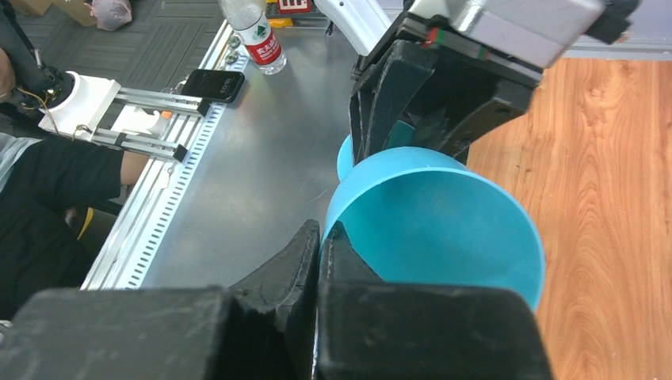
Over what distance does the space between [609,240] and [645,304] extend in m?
0.081

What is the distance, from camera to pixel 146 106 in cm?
77.7

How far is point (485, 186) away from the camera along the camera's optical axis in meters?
0.139

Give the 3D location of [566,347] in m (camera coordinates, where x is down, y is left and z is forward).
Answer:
(0.194, -0.283, 0.408)

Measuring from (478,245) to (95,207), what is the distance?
1.144 meters

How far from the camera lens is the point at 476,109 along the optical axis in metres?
0.178

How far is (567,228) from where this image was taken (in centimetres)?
45.8

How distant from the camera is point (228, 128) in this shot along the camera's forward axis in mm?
688

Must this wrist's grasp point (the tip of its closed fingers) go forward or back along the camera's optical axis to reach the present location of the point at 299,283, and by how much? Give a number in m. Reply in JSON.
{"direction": "back", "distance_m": 0.066}

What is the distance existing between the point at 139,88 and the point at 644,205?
2459mm

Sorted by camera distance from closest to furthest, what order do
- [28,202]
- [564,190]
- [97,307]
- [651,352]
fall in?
[97,307] < [651,352] < [564,190] < [28,202]

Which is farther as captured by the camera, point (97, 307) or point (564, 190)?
point (564, 190)

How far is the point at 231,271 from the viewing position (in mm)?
561

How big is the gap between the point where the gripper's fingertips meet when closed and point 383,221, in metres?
0.043

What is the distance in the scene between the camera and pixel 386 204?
179 millimetres

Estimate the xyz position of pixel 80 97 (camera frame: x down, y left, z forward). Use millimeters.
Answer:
(-196, 548, 731)

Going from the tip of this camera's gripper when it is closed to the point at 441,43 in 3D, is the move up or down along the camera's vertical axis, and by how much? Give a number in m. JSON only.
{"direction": "up", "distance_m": 0.088}

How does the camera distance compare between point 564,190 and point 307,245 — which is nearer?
point 307,245

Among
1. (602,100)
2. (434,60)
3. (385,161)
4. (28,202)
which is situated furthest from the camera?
(28,202)

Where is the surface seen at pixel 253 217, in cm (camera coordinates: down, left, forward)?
(5.1, 13.8, 59.1)

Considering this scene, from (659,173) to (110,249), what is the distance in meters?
0.897

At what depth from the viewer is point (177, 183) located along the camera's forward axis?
0.665 metres

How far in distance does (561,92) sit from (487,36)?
1.619 feet

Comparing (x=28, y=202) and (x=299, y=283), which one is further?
(x=28, y=202)

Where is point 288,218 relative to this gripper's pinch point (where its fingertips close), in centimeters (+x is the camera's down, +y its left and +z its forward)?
(3.4, 6.7, 42.2)

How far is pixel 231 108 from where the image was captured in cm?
70.8

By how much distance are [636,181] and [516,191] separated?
151 millimetres
